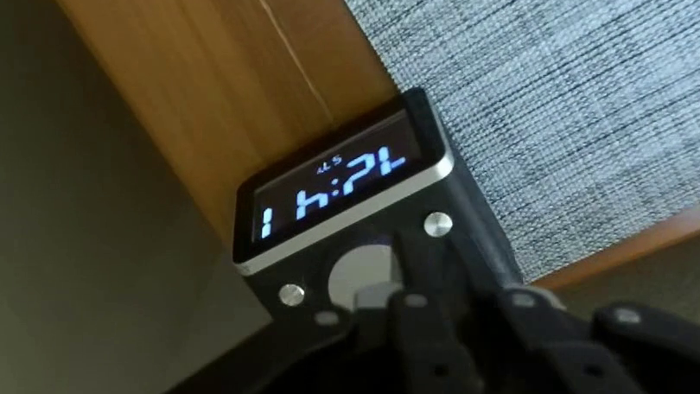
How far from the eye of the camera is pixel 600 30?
0.27m

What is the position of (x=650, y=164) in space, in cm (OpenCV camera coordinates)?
(13.6, -1.5, 29.5)

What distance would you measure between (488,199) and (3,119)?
438mm

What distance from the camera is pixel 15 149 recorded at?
0.54 meters

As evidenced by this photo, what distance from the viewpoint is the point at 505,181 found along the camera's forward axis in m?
0.30

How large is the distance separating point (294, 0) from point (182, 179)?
10.4 centimetres

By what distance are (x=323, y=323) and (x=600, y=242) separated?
22.8 centimetres

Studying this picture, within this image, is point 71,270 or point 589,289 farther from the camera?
point 71,270

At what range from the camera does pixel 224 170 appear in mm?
308

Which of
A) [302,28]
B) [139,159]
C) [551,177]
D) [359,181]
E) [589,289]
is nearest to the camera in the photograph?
[359,181]

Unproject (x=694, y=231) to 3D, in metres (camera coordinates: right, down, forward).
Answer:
(0.163, 0.017, 0.310)

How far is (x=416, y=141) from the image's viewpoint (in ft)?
0.83

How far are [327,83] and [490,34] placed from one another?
0.07 meters

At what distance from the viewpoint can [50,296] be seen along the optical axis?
1.751 feet

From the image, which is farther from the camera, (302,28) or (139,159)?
(139,159)

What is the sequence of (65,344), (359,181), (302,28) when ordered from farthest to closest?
(65,344) > (302,28) > (359,181)

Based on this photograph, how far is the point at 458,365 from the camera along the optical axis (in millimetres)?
100

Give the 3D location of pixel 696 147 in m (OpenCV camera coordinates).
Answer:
(0.155, -0.022, 0.291)

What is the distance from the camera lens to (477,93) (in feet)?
0.94

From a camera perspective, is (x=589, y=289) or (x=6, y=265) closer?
(x=589, y=289)

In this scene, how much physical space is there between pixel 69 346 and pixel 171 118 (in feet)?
1.09

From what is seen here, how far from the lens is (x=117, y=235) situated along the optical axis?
2.117ft

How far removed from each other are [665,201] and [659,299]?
0.398 feet
